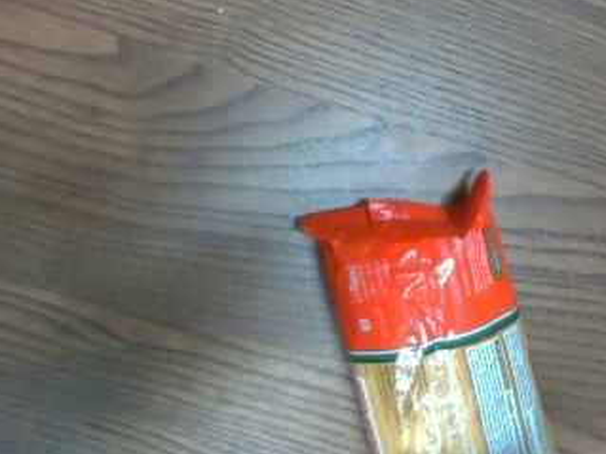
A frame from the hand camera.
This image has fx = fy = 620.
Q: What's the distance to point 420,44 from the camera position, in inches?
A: 12.1 inches
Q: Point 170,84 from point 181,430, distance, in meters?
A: 0.165 meters
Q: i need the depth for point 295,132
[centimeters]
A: 29.9 centimeters
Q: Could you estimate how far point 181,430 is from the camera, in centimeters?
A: 29.8 centimeters
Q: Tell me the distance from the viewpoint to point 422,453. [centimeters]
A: 28.0 centimeters
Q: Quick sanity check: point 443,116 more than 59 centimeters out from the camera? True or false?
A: False
